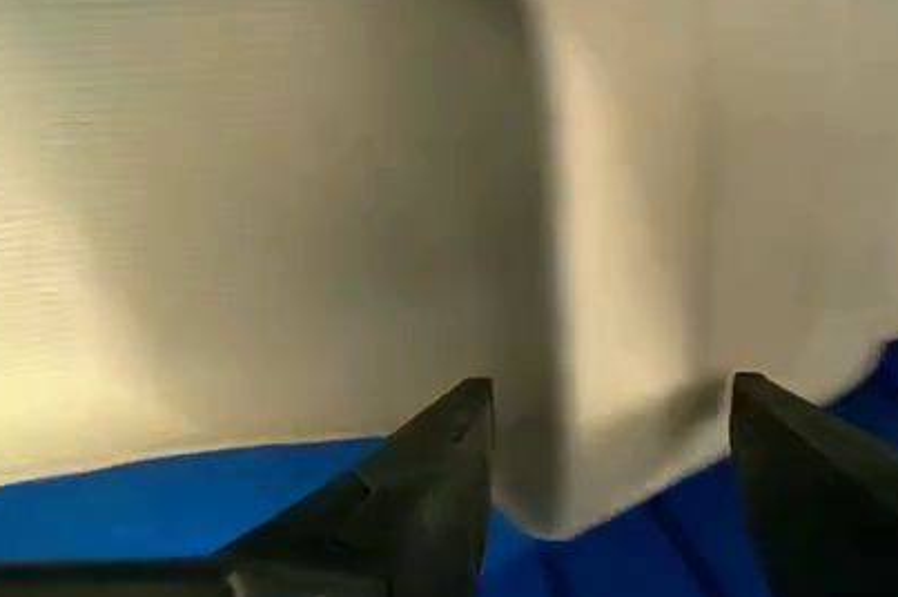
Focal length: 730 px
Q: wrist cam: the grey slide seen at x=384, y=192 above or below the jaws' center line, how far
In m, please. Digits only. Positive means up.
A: 0.024
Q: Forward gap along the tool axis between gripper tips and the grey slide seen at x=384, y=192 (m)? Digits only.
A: 0.037
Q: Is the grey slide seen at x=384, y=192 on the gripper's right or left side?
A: left
